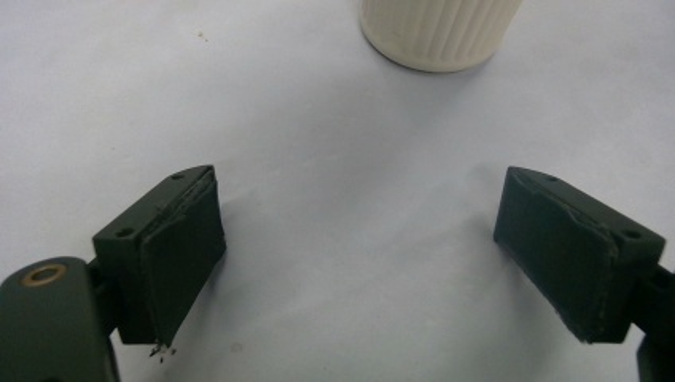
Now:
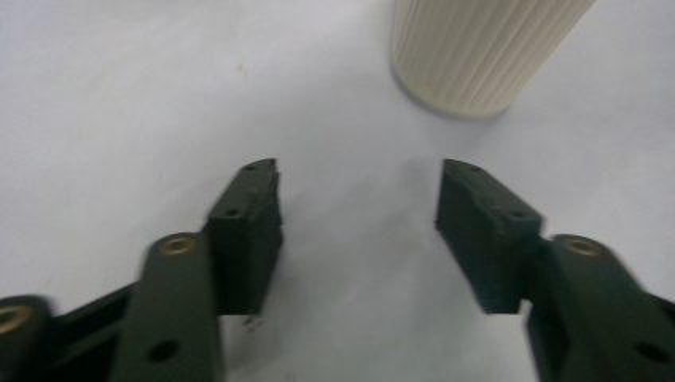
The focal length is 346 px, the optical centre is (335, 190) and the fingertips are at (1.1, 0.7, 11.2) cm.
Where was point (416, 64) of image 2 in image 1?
[389, 17]
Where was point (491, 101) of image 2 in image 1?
[474, 51]
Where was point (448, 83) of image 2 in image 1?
[428, 37]
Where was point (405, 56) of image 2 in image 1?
[373, 10]
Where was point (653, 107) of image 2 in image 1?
[657, 51]
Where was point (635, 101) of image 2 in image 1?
[636, 45]
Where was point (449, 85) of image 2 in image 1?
[429, 38]
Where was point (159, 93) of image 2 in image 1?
[116, 64]
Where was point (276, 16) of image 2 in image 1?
out of view
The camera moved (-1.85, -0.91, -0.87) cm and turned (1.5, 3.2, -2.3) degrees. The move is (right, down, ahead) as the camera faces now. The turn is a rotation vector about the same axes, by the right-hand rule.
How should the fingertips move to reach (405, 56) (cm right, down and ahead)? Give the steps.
Same point in image 1: (373, 10)
Lens distortion: small
With the camera's turn undone = (373, 10) rotated by (-1.5, -3.2, 2.3) degrees = (360, 23)
Disparity in x = 360 - 405 = -45 px
Pixels from centre = 360 - 335 = 25 px
Depth = (focal length * move right - pixels from centre * move ahead) / disparity = (346 * (-1.85) - 25 * (-0.87)) / (-45) = (-640.1 - (-21.75)) / (-45) = -618.35 / (-45) = 13.7 cm
Right of the camera = (x - centre x) * depth / focal length = (405 - 335) * 13.7 / 346 = 2.8 cm
Down from the camera = (y - centre y) * depth / focal length = (56 - 190) * 13.7 / 346 = -5.3 cm
Offset = (right, down, depth) - fingertips = (2.8, -5.3, 13.7) - (1.1, 0.7, 11.2) = (1.7, -6.0, 2.5) cm
Between the fingers? no
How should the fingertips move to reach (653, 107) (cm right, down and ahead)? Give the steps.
Same point in image 1: (657, 51)
Lens distortion: small
With the camera's turn undone = (657, 51) rotated by (-1.5, -3.2, 2.3) degrees = (625, 80)
Disparity in x = 625 - 653 = -28 px
Pixels from centre = 625 - 335 = 290 px
Depth = (focal length * move right - pixels from centre * move ahead) / disparity = (346 * (-1.85) - 290 * (-0.87)) / (-28) = (-640.1 - (-252.3)) / (-28) = -387.8 / (-28) = 13.8 cm
Right of the camera = (x - centre x) * depth / focal length = (653 - 335) * 13.8 / 346 = 12.7 cm
Down from the camera = (y - centre y) * depth / focal length = (107 - 190) * 13.8 / 346 = -3.3 cm
Offset = (right, down, depth) - fingertips = (12.7, -3.3, 13.8) - (1.1, 0.7, 11.2) = (11.6, -4.0, 2.6) cm
Between the fingers? no
